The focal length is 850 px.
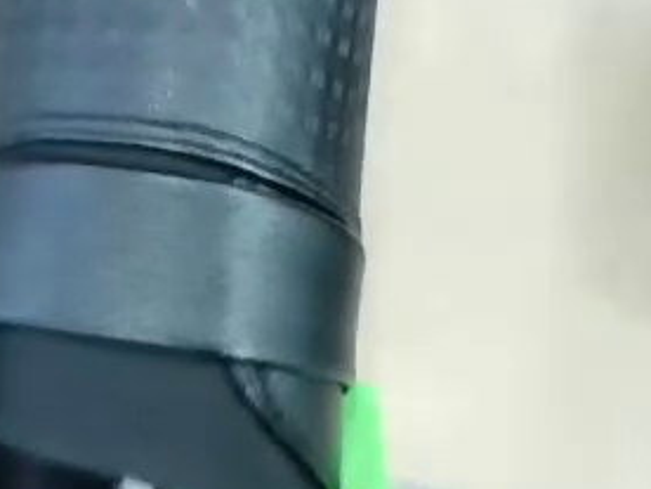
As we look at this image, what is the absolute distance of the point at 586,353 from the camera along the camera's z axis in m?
0.324

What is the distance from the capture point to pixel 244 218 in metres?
0.114

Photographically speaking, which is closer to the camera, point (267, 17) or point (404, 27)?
point (267, 17)

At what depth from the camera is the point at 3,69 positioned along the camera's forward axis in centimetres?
11.6

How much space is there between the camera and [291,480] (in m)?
0.111

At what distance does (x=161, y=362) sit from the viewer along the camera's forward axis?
0.347ft

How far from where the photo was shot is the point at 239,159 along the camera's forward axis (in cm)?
11.6

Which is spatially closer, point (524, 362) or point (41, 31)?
point (41, 31)

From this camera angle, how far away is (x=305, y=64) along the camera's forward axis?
4.89 inches

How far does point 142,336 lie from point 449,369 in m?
0.230

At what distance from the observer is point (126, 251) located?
0.352ft

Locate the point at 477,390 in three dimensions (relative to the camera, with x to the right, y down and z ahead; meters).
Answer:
(0.059, 0.057, 0.325)

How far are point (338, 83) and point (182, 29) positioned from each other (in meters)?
0.027

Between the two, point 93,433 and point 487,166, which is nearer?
point 93,433

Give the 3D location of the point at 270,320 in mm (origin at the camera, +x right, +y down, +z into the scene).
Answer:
(-7, 10, 113)

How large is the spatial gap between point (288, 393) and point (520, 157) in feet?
0.671

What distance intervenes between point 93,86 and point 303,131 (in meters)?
0.031

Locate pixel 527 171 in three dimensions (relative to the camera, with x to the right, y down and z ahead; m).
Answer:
(0.072, -0.026, 0.299)

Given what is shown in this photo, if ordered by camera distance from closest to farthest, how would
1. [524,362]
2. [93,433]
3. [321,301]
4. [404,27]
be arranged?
[93,433] < [321,301] < [404,27] < [524,362]

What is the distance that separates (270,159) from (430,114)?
18.1 cm

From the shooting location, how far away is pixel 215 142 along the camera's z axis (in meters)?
0.115

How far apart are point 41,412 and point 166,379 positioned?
1.6 centimetres

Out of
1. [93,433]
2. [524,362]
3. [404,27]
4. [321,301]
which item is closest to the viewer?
[93,433]
